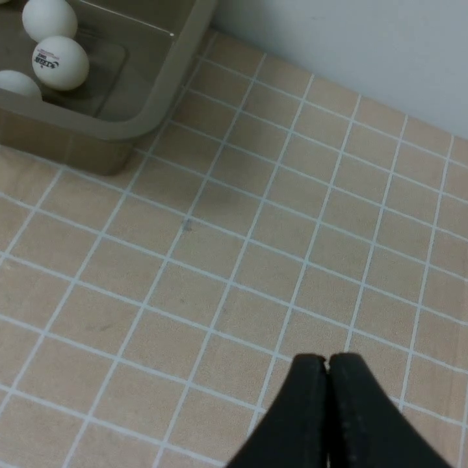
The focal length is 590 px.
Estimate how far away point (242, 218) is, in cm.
45.2
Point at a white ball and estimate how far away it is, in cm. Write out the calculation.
Location: (58, 57)
Edges: (60, 36), (60, 90)
Span in the image = 90 - 36 = 54 px
True span ≈ 3.9 cm
Distance = focal length * true span / span in the image = 590 * 3.9 / 54 = 42.6 cm
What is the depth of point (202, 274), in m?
0.421
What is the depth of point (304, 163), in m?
0.495
